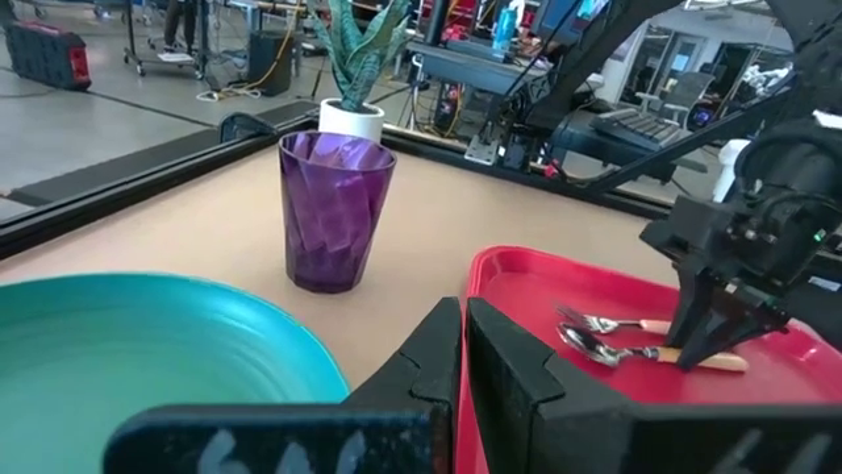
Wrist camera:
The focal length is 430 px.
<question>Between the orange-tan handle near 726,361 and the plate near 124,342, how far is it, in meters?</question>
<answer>Around 0.475 m, point to point.</answer>
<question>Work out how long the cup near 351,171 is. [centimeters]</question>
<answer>13.7 cm end to end.</answer>
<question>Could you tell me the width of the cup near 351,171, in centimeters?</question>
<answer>I'd estimate 7.6 cm.</answer>
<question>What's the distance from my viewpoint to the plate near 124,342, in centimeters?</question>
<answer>The depth is 26.1 cm.</answer>
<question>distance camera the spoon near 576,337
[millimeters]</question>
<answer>Close to 364 mm.</answer>
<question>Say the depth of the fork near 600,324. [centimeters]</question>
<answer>39.7 cm or so.</answer>
